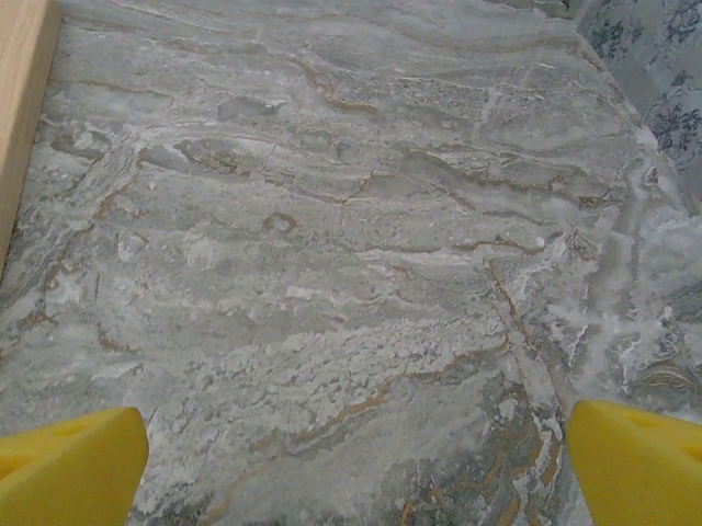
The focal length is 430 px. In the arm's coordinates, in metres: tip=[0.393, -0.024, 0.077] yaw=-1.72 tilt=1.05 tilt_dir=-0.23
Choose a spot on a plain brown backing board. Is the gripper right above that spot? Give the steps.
Plain brown backing board: at (30, 22)
Where the gripper would land: (335, 471)
Error right in the image: about -0.163 m
Error up in the image: about 0.209 m
Image right, in the arm's axes = (cos(yaw), sin(yaw)) = (cos(-1.72), sin(-1.72)) = (-0.149, -0.989)
Image up, in the arm's axes = (-sin(yaw), cos(yaw)) = (0.989, -0.149)
Move = error right * image right + error up * image up = -0.163 * (-0.149, -0.989) + 0.209 * (0.989, -0.149) = (0.231, 0.130) m
Goal = tip + move = (0.393, -0.024) + (0.231, 0.130) = (0.624, 0.106) m
Length of the move = sqrt(0.231^2 + 0.130^2) = 0.265 m
Lined up (within 0.02 m)? 0.265 >= 0.02, so no
